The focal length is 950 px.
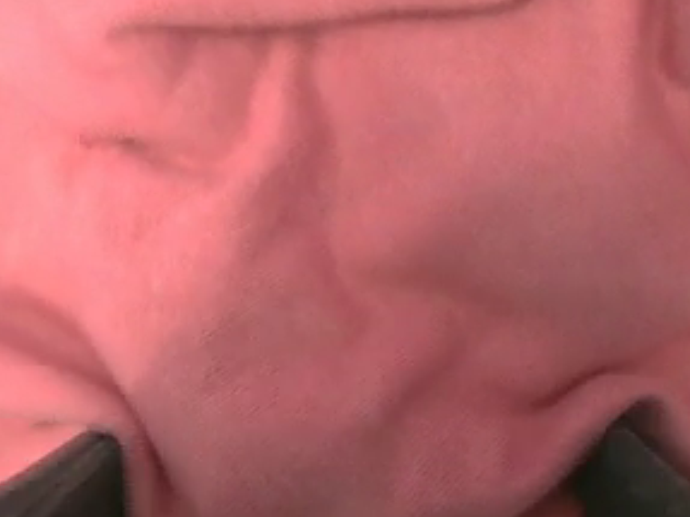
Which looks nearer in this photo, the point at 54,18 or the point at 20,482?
the point at 20,482

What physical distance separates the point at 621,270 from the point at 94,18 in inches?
3.06

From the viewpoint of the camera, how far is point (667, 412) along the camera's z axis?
12.3 cm

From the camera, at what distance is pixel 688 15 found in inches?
4.83

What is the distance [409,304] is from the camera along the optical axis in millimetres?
128

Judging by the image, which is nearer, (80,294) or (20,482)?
(20,482)

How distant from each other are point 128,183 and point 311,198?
0.085 ft

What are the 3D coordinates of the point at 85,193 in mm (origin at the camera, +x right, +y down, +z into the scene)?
(-37, -9, 135)

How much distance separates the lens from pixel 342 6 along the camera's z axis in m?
0.125

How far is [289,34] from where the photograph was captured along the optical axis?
0.129 m

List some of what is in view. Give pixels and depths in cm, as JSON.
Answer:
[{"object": "t-shirt", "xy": [381, 140], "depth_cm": 12.9}]

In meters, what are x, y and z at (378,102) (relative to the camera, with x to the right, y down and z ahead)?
(0.005, -0.021, 0.129)

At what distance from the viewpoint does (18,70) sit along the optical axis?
0.452 feet

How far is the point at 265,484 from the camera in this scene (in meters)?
0.124

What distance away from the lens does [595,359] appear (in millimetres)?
128

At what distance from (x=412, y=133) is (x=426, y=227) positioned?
0.042ft

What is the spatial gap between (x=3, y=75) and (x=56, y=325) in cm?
3.7
